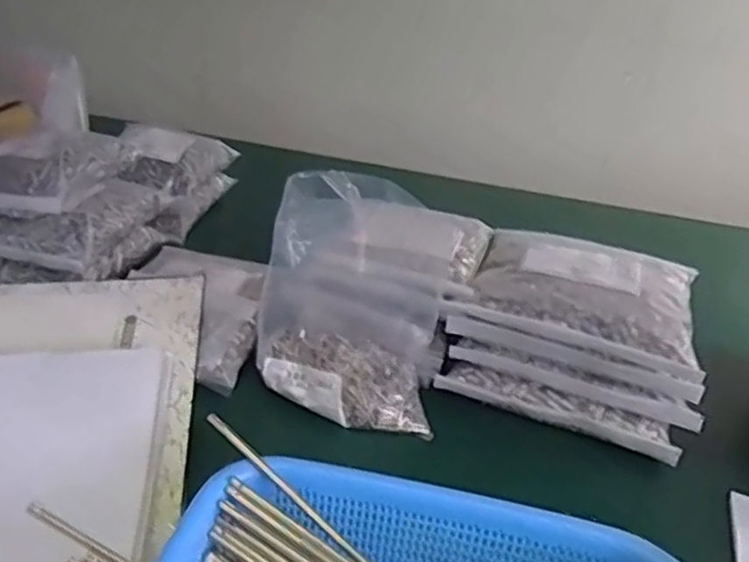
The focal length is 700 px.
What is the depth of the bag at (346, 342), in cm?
60.8
